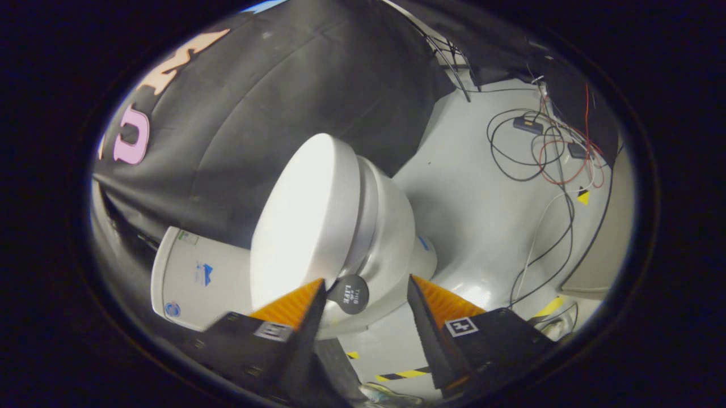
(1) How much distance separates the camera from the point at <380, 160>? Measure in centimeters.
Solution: 45.9
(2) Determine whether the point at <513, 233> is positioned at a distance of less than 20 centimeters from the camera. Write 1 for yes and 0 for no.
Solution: 0
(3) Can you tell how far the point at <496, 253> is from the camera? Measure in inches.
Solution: 10.4
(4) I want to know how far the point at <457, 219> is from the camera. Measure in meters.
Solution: 0.350
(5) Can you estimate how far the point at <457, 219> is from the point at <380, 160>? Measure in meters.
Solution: 0.251
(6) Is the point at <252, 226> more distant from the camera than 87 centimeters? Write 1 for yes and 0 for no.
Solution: 0
